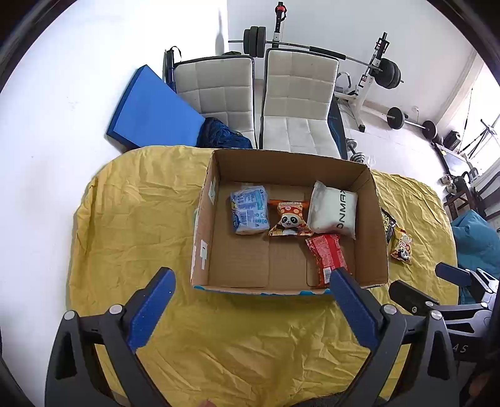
Measured against the black packet at x=387, y=225, the orange panda snack bag at x=290, y=218 falls to the left in the image.
Going from the black packet at x=387, y=225 to the white pouch at x=333, y=210 in camera left/right, up/down and forward/back terms: 7.6 inches to the left, 1.5 inches up and 1.7 inches back.
Horizontal move in the image needed to bring the yellow cloth at x=141, y=200 to the black packet at x=387, y=225: right.
In order to be centred horizontally, the red packet at x=327, y=255 would have to be shifted to the left.
Horizontal move in the image needed to bring the open cardboard box at x=200, y=238 to the black packet at x=387, y=225: right.
With respect to the white pouch, the blue packet at x=249, y=209 is positioned to the left in the frame.
